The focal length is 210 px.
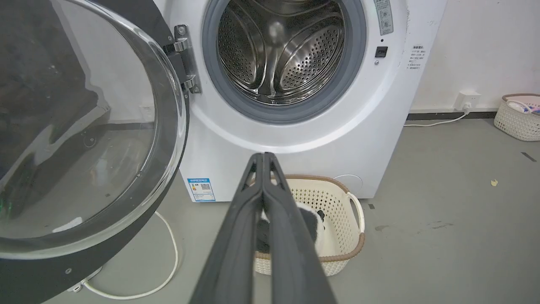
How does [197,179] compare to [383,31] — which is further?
[197,179]

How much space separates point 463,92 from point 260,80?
1022mm

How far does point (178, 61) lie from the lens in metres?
0.390

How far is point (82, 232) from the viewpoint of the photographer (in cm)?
23.3

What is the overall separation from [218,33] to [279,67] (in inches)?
15.63

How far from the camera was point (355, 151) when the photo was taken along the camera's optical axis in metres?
0.547

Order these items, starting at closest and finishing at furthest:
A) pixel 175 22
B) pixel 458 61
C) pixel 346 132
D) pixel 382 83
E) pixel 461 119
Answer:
pixel 175 22 → pixel 382 83 → pixel 346 132 → pixel 458 61 → pixel 461 119

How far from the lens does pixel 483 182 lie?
726mm

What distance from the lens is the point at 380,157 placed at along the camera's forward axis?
559 mm

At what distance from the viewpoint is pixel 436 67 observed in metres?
0.922

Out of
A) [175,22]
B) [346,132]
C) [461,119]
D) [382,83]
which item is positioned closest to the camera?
[175,22]

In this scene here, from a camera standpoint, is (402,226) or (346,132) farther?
(402,226)

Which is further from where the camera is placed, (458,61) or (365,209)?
(458,61)

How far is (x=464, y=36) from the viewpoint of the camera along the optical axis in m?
0.838

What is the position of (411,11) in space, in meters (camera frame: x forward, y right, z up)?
(0.358, 0.262, 0.246)

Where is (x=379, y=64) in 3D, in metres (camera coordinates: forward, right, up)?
(0.432, 0.236, 0.175)

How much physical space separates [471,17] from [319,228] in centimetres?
107.2

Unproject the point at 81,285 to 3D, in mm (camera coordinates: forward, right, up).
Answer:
(516, -492, -366)

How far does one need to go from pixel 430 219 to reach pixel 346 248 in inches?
13.47

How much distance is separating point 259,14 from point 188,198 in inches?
26.66

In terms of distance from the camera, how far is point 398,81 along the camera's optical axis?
43.2 centimetres

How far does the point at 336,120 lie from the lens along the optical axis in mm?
510

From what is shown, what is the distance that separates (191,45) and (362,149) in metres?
0.473
